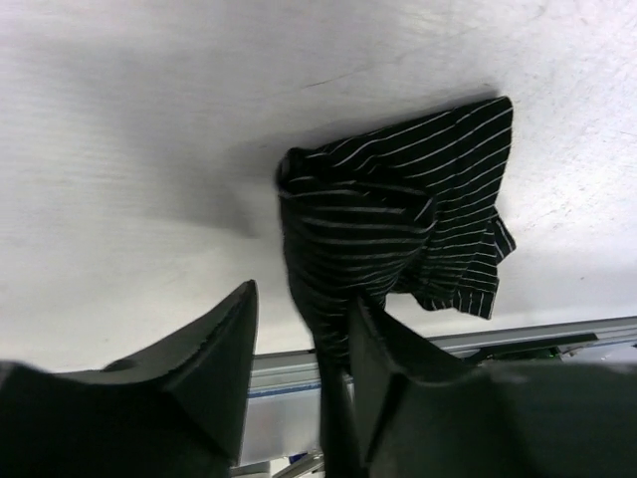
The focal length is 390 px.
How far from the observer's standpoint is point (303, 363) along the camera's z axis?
0.329 meters

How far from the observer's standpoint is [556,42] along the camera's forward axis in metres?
0.118

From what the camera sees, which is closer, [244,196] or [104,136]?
[104,136]

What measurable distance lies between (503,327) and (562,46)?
304 mm

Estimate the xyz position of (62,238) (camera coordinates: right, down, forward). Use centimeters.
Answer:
(-9.1, -0.2, 13.9)

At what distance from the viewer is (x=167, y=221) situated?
0.144m

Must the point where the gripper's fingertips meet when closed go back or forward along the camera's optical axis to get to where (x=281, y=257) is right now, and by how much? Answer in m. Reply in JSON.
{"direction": "forward", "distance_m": 0.032}

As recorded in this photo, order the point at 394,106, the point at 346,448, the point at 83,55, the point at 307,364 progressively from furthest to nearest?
the point at 307,364 > the point at 346,448 > the point at 394,106 > the point at 83,55

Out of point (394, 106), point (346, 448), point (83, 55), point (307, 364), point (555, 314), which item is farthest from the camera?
point (555, 314)

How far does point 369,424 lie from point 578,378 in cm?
7.1

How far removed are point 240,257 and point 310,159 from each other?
68 mm

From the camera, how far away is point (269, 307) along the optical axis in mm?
222

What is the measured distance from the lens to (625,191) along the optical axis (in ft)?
0.672

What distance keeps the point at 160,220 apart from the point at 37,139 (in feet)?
0.154

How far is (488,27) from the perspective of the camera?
0.109 metres

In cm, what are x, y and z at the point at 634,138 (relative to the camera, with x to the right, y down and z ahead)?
(13.8, -4.5, 16.8)

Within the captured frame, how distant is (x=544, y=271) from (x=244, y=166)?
239mm

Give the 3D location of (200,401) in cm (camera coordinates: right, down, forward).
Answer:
(-2.4, 3.3, 8.2)

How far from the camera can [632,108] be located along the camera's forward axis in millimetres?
151

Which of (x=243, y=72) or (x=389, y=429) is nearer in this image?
(x=389, y=429)

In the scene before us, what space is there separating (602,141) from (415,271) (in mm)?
96

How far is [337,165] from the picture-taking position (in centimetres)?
12.5

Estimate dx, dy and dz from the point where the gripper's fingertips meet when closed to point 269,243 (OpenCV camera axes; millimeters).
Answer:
(-16, -17, 21)

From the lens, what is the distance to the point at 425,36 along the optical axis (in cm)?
10.7

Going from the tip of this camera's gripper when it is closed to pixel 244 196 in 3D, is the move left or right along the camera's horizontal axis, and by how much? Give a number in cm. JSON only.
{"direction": "left", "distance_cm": 2.1}

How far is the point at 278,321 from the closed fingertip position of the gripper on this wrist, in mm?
98
